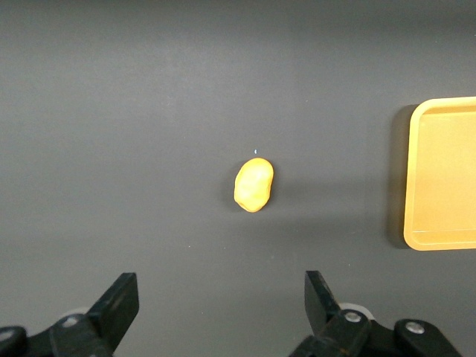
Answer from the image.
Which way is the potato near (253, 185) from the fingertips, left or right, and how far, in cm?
right 3.2
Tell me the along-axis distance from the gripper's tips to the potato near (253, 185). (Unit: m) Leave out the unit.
0.319
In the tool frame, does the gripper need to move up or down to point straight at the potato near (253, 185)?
up
